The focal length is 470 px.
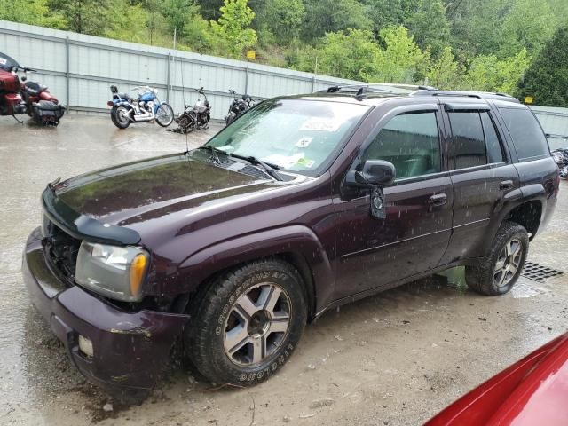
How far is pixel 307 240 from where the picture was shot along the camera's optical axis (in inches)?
112

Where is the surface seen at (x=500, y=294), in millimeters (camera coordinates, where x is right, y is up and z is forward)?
(2143, -802, 4656)

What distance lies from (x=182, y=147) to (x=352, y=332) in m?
8.77

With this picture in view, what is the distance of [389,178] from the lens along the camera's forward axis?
2.98m

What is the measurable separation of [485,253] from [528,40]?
6061 centimetres

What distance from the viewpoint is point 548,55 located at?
3231 cm

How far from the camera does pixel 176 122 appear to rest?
1428cm

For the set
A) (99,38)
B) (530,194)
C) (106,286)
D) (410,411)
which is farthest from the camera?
(99,38)

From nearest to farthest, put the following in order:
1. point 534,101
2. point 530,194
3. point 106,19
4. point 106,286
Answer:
point 106,286, point 530,194, point 106,19, point 534,101

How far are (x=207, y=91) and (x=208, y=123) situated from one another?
63.5 inches

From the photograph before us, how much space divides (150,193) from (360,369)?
179cm

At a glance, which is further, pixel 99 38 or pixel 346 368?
pixel 99 38

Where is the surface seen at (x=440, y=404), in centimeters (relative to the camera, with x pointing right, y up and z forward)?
(96, -117, 288)

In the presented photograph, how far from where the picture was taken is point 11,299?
140 inches

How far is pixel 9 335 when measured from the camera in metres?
3.10

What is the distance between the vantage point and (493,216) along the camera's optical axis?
4.17 metres

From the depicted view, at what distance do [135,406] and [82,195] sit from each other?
4.16 ft

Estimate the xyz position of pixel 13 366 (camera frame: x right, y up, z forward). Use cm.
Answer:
(-161, -92, 281)

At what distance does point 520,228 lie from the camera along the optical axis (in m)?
4.55

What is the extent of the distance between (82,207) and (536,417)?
237cm

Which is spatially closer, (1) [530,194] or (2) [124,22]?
(1) [530,194]

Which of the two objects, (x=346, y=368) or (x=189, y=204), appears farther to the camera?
(x=346, y=368)

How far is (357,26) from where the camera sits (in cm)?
4722
